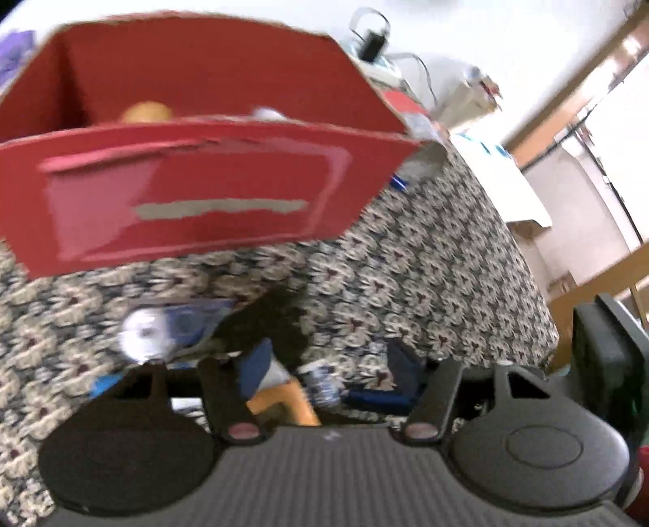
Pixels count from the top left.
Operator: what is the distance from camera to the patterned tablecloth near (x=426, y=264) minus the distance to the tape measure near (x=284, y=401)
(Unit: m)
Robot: 0.156 m
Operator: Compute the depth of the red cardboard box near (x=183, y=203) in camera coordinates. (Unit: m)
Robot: 0.165 m
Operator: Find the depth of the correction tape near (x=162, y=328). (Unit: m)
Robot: 0.178 m
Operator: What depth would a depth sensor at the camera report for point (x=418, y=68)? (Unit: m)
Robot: 0.740 m
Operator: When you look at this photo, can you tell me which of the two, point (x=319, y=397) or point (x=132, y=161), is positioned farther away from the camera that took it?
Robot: point (x=319, y=397)
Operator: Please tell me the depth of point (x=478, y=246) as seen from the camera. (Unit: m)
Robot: 0.408 m
